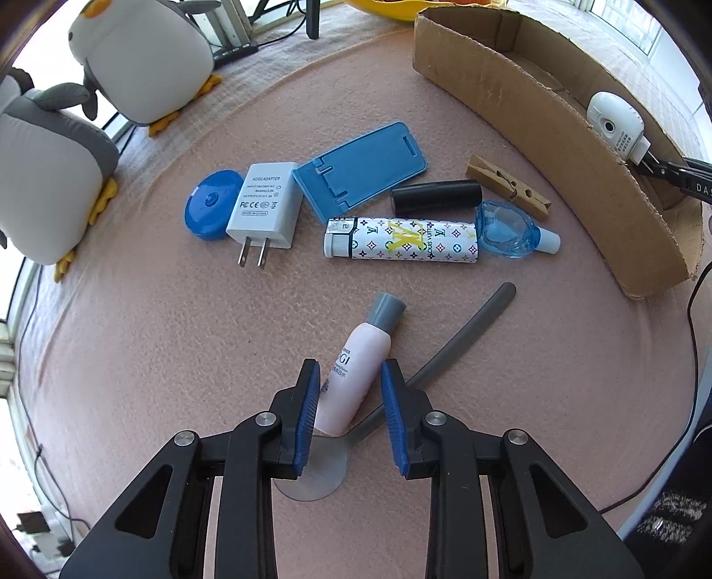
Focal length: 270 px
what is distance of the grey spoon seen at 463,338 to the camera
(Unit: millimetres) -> ~130 millimetres
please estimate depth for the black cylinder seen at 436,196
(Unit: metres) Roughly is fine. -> ~0.14 metres
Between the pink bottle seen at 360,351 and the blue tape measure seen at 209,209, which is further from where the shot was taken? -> the blue tape measure
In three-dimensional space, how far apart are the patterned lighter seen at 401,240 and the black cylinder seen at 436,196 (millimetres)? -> ~33 millimetres
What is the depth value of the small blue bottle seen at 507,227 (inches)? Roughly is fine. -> ~5 inches
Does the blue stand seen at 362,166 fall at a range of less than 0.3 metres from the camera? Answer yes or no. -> yes
